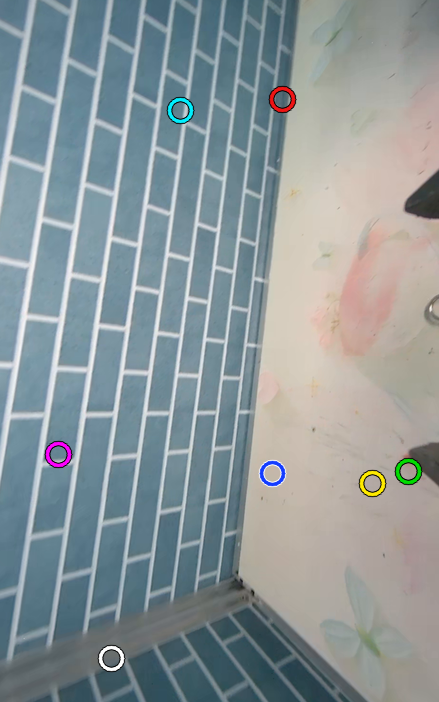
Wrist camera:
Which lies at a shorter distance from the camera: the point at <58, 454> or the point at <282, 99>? The point at <58, 454>
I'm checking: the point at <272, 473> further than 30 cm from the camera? Yes
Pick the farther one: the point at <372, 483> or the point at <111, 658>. The point at <111, 658>
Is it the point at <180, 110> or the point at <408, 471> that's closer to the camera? The point at <408, 471>
